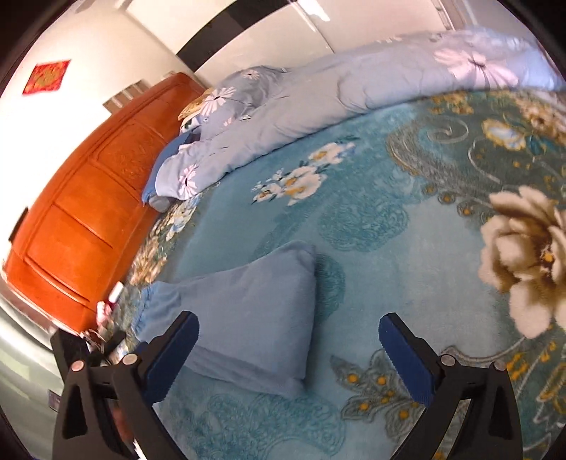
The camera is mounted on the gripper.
Report the depth value at point (339, 292). (in centimetres) Leave out the unit. -> 21.4
Where along the depth axis is point (363, 190), counting from the camera? (in centimetres) Leave out the unit. -> 27.1
i need the depth for point (284, 155)
(in centimetres) Leave out the unit. -> 47.8
Which would the camera see as farther away: point (243, 112) or point (185, 99)? -> point (185, 99)
camera to point (451, 208) distance pls
(in centimetres) Leave out the unit. -> 18.0
